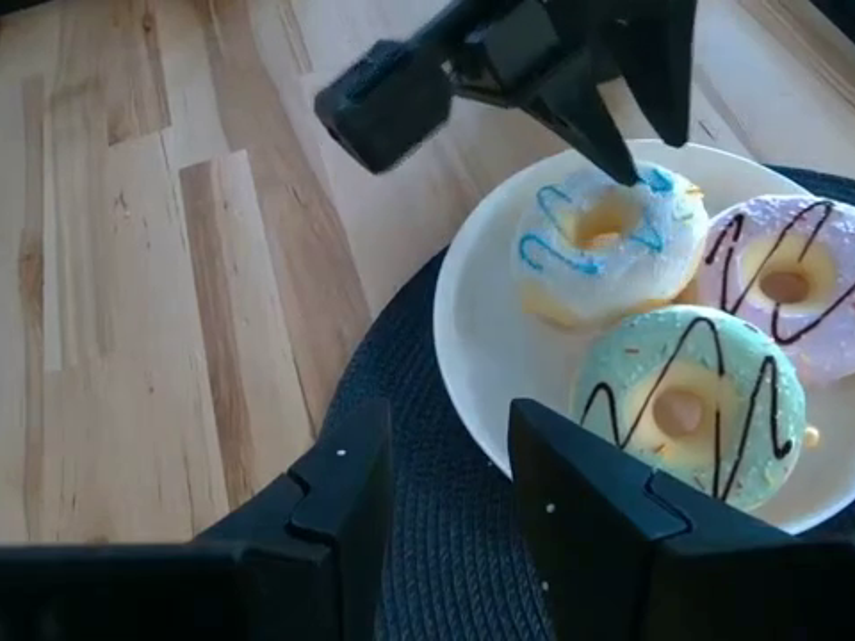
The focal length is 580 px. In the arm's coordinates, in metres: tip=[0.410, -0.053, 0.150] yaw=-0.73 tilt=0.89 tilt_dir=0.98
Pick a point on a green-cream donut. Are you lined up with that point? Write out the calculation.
Green-cream donut: at (688, 349)
Spot straight below the gripper: (487, 542)
Gap right in the image ≈ 0.079 m
Gap up in the image ≈ 0.059 m
Image right, in the arm's axes = (cos(yaw), sin(yaw)) = (cos(-0.73), sin(-0.73)) = (0.745, -0.667)
Image up, in the arm's axes = (-sin(yaw), cos(yaw)) = (0.667, 0.745)
Move = gap right × image right + gap up × image up = 0.079 × (0.745, -0.667) + 0.059 × (0.667, 0.745) = (0.098, -0.009) m
Goal = tip + move = (0.410, -0.053) + (0.098, -0.009) = (0.508, -0.062) m
Distance to move = √(0.098² + (-0.009)²) = 0.098 m
Lined up (within 0.02 m)? 0.098 ≥ 0.02, so no
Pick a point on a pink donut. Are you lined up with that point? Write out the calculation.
Pink donut: at (804, 273)
Spot straight below the gripper: (487, 542)
Gap right in the image ≈ 0.136 m
Gap up in the image ≈ 0.096 m
Image right, in the arm's axes = (cos(yaw), sin(yaw)) = (cos(-0.73), sin(-0.73)) = (0.745, -0.667)
Image up, in the arm's axes = (-sin(yaw), cos(yaw)) = (0.667, 0.745)
Move = gap right × image right + gap up × image up = 0.136 × (0.745, -0.667) + 0.096 × (0.667, 0.745) = (0.165, -0.019) m
Goal = tip + move = (0.410, -0.053) + (0.165, -0.019) = (0.575, -0.072) m
Distance to move = √(0.165² + (-0.019)²) = 0.166 m
Lined up (within 0.02 m)? 0.166 ≥ 0.02, so no
